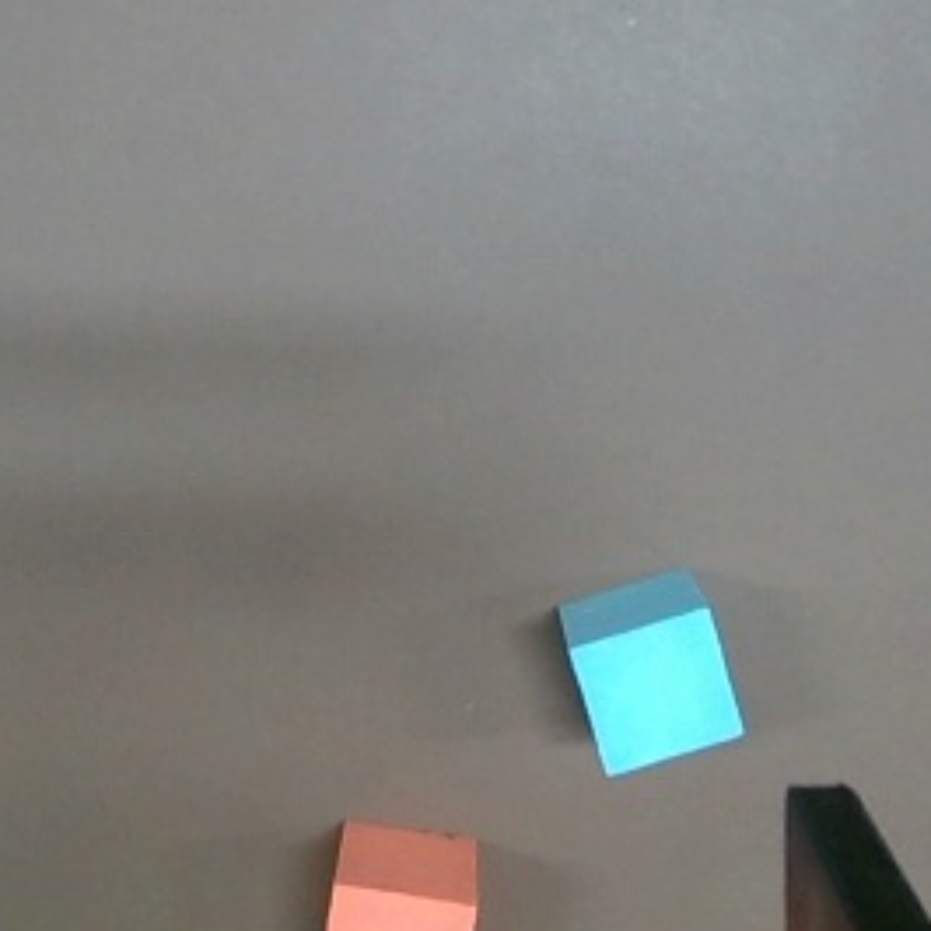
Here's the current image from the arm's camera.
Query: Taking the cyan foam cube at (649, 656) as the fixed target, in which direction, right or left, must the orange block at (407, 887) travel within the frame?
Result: right
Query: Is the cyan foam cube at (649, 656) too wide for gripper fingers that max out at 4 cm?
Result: yes
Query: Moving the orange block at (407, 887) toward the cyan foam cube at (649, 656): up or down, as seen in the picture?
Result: up
